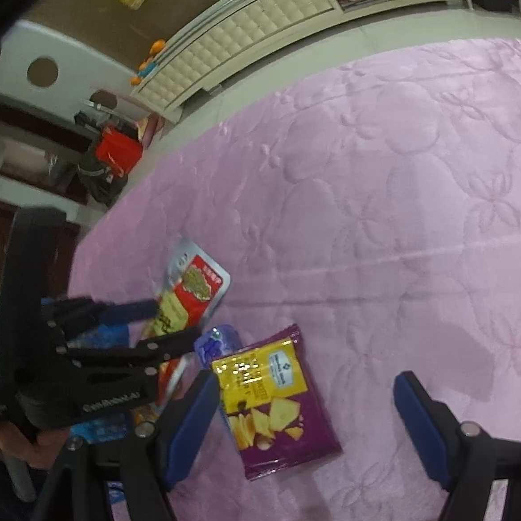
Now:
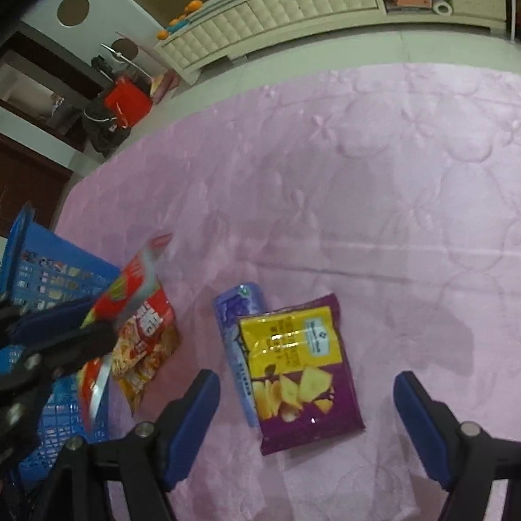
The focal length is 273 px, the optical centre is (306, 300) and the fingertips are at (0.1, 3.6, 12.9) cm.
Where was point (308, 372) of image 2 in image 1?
[276, 403]
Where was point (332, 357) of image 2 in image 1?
[297, 387]
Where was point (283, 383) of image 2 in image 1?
[254, 416]
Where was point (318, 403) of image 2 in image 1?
[289, 431]
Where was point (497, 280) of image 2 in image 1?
[463, 279]
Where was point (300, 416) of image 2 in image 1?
[273, 444]
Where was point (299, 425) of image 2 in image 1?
[274, 453]
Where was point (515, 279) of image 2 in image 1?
[484, 272]
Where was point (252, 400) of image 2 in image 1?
[231, 432]
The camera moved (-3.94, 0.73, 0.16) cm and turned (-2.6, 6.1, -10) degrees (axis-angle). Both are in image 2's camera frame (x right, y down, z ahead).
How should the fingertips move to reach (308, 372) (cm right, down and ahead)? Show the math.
Match in image 1: (276, 403)
Lens distortion: small
Corrected for the turn = (276, 403) rotated by (2.6, -6.1, 10) degrees = (230, 382)
Shift in x = 230 - 308 = -78 px
Pixels from centre = 230 - 306 = -76 px
Depth = (focal length * move right - pixels from centre * move ahead) / shift = (273 * (-3.94) - (-76) * 0.16) / (-78) = (-1075.62 - (-12.16)) / (-78) = -1063.46 / (-78) = 13.6 cm
Right of the camera = (x - centre x) * depth / focal length = (308 - 306) * 13.6 / 273 = 0.1 cm
Down from the camera = (y - centre y) * depth / focal length = (372 - 300) * 13.6 / 273 = 3.6 cm
From the fingertips = (right, down, depth) - fingertips = (0.1, 3.6, 13.6) - (0.1, 3.6, 12.9) = (0.0, 0.0, 0.7) cm
Would closing now pinch that exact spot? maybe
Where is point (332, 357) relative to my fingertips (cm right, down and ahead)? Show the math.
Match in image 1: (297, 387)
Lens distortion: small
Corrected for the turn = (297, 387) rotated by (2.6, -6.1, 10) degrees = (254, 369)
Shift in x = 254 - 332 = -78 px
Pixels from centre = 254 - 306 = -52 px
Depth = (focal length * move right - pixels from centre * move ahead) / shift = (273 * (-3.94) - (-52) * 0.16) / (-78) = (-1075.62 - (-8.32)) / (-78) = -1067.3 / (-78) = 13.7 cm
Right of the camera = (x - centre x) * depth / focal length = (332 - 306) * 13.7 / 273 = 1.3 cm
Down from the camera = (y - centre y) * depth / focal length = (357 - 300) * 13.7 / 273 = 2.9 cm
From the fingertips = (right, down, depth) - fingertips = (1.3, 2.9, 13.7) - (0.1, 3.6, 12.9) = (1.2, -0.7, 0.8) cm
Would closing now pinch that exact spot? maybe
